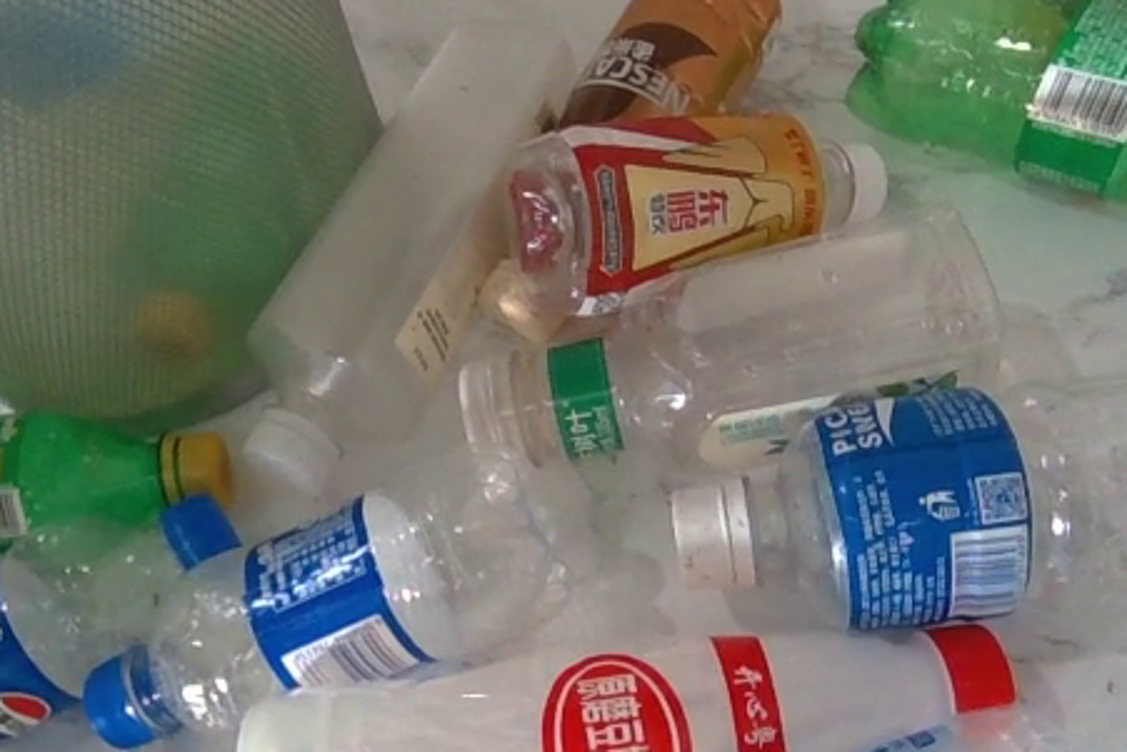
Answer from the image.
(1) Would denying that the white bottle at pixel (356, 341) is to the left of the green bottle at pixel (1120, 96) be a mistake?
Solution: yes
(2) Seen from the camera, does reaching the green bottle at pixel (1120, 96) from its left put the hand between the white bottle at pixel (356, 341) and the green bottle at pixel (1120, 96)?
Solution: yes
